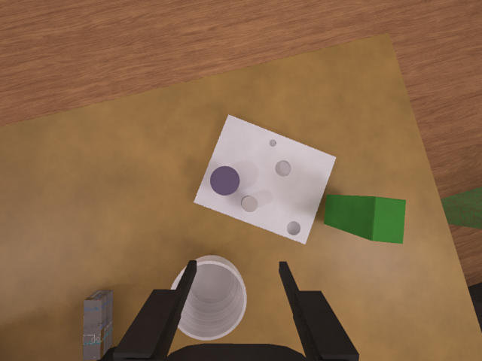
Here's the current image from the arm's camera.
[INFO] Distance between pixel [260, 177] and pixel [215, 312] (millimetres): 172
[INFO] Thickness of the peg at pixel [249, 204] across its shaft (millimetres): 19
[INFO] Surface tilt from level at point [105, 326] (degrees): 89
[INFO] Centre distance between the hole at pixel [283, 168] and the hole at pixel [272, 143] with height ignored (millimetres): 36
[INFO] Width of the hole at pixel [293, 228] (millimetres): 18
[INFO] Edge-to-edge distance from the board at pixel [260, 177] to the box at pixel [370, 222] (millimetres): 9
